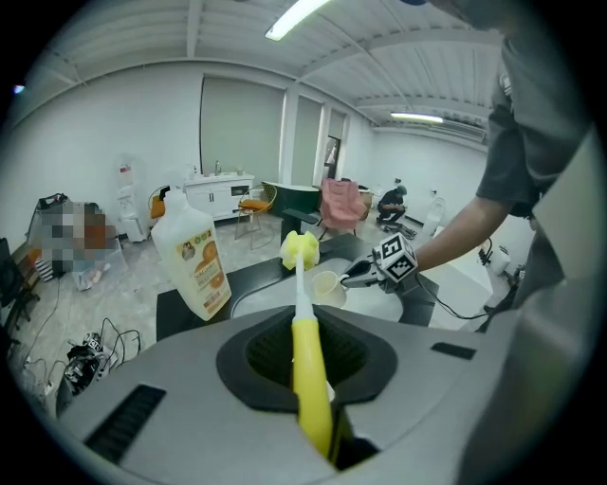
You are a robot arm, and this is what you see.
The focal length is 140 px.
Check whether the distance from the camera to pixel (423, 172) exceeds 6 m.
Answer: No.
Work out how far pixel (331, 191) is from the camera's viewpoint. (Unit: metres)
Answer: 2.274 m.
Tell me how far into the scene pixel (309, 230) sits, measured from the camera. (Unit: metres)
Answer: 2.370 m.
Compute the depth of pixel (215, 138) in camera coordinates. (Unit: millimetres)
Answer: 1890 mm.
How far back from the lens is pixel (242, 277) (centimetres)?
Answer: 38.9 cm.
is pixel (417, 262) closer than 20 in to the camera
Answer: Yes.
